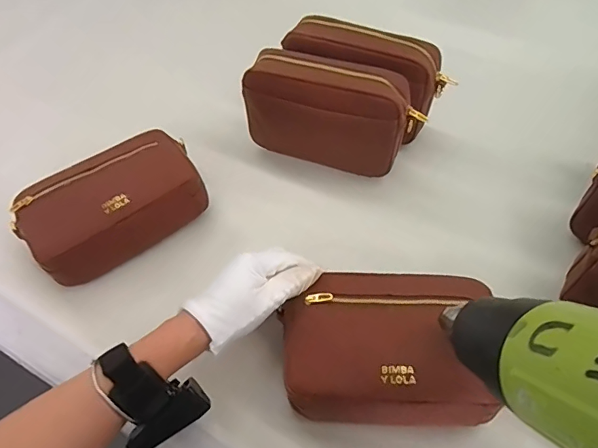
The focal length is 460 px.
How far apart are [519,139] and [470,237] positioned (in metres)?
0.162

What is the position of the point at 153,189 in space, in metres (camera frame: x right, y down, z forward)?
(-0.157, -0.037, 0.496)

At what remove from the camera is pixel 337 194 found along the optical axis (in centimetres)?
57.0

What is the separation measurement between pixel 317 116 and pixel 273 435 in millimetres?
336

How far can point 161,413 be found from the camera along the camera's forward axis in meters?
0.391

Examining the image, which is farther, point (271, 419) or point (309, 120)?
point (309, 120)

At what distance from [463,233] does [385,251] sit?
0.090 m

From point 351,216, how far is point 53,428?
362 mm

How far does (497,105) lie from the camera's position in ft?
1.981

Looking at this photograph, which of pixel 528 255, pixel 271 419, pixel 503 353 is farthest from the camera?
pixel 528 255

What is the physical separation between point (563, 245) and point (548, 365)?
327mm

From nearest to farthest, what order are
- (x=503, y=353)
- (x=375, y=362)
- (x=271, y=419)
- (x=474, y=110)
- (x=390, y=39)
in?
1. (x=503, y=353)
2. (x=375, y=362)
3. (x=271, y=419)
4. (x=390, y=39)
5. (x=474, y=110)

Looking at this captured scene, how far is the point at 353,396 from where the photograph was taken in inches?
14.82

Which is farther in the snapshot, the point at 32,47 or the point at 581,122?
the point at 32,47

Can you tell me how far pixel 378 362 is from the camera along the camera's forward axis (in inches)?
14.93

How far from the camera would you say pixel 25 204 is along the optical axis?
0.505 meters

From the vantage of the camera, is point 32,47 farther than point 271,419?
Yes

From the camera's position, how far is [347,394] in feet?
1.239

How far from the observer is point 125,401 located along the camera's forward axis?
360 millimetres

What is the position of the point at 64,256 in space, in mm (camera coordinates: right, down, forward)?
(-237, 33, 469)

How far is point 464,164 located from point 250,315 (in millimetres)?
335

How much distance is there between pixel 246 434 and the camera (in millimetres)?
423

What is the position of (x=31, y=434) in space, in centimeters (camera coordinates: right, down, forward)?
(-18.7, 14.7, 32.6)
